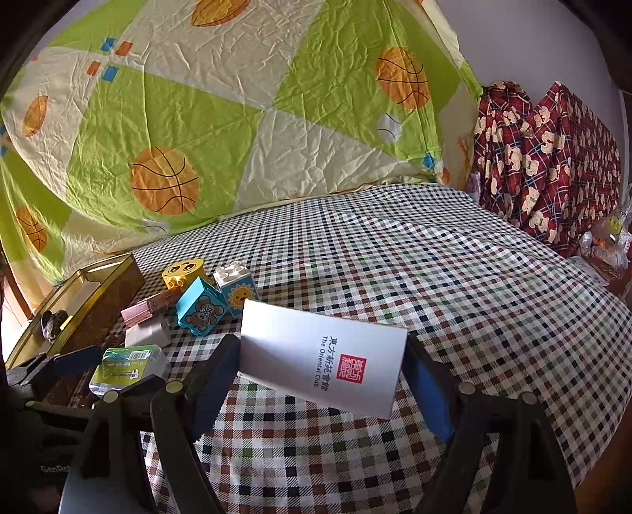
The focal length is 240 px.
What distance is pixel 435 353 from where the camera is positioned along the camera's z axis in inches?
6.00

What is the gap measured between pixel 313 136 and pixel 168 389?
1.570 feet

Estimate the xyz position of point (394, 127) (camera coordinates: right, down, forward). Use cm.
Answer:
(16.4, -31.4, 44.2)

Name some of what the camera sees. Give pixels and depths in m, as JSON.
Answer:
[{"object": "red seal", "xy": [352, 369], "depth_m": 0.093}]

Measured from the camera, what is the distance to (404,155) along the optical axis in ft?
1.556

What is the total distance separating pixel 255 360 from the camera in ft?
0.350

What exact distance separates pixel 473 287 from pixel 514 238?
6.04 inches

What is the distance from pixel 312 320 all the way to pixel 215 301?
13.0cm

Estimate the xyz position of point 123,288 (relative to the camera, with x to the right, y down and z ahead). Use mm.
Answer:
(-278, 22, 262)

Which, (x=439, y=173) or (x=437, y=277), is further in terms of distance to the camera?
(x=439, y=173)

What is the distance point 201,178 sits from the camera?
417mm

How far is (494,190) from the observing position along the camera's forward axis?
472 millimetres

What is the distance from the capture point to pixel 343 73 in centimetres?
36.7

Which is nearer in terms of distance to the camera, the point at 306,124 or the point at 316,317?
the point at 316,317

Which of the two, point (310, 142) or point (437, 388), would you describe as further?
point (310, 142)

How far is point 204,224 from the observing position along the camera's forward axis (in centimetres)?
48.3

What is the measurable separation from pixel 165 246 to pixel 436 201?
54.7cm

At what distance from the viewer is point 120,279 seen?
0.259m
